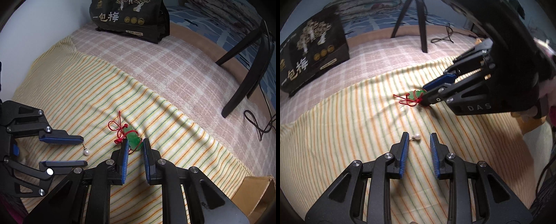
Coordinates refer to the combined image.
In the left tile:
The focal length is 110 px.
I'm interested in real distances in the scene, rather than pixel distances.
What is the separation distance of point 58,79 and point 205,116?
28.3cm

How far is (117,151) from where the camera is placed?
97mm

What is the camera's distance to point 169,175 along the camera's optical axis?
0.206ft

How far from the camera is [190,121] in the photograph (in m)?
0.118

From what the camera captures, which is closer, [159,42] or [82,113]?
[82,113]

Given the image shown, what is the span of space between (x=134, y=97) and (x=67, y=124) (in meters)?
0.109

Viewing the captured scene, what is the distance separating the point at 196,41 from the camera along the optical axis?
0.188 meters

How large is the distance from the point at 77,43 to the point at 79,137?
10.82 inches

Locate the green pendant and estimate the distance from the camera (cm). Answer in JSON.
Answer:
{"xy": [134, 139], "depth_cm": 12.0}

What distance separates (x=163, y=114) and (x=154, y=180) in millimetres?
81

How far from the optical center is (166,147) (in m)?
0.114

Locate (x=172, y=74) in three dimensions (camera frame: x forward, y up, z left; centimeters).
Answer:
(15.2, 6.3, -5.8)

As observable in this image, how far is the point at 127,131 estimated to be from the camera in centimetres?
12.6

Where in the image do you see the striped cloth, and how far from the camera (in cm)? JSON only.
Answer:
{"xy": [72, 96], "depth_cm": 15.5}

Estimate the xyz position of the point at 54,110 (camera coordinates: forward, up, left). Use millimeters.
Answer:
(150, 6, 145)

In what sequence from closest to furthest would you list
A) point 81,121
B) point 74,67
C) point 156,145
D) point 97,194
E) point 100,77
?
point 97,194, point 156,145, point 81,121, point 100,77, point 74,67

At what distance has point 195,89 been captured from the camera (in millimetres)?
140

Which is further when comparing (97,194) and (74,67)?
(74,67)

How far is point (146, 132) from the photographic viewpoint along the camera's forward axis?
12.3 centimetres
